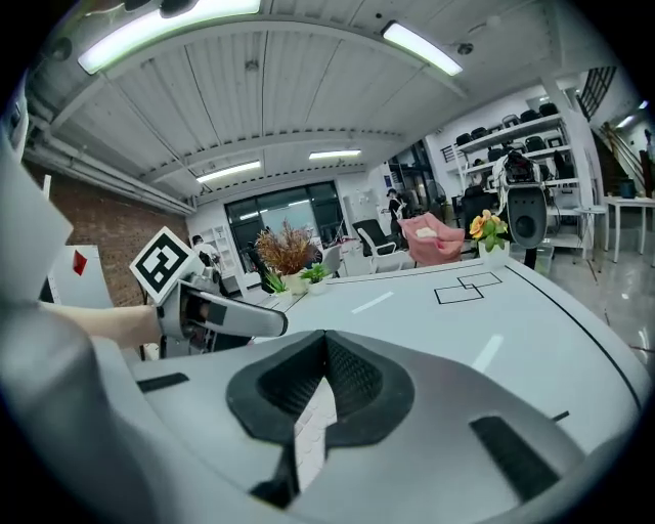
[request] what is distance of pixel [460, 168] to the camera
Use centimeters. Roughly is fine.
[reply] 191 cm from the camera.
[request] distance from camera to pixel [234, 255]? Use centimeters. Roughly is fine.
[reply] Somewhere near 385 cm.
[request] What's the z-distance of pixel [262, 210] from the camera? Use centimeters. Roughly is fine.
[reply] About 399 cm.
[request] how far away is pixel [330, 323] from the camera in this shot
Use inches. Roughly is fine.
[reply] The camera is 13 in from pixel [330, 323].
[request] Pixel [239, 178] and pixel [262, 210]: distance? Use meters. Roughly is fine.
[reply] About 1.02 m apart.
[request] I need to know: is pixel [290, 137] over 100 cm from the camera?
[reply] Yes.
